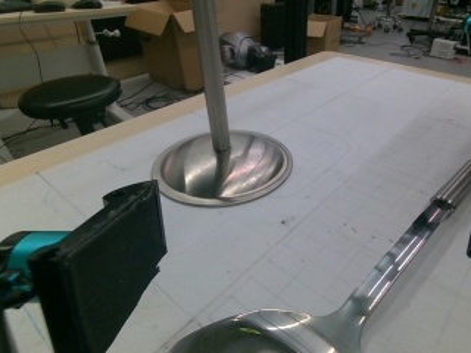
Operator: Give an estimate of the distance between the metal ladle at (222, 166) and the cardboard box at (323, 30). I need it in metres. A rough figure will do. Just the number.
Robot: 2.46
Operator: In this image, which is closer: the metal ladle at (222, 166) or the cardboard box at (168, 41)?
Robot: metal ladle
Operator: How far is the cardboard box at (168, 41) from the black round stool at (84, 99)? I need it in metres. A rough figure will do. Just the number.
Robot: 1.21
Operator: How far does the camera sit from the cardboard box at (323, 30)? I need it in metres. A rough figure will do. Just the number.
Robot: 2.49
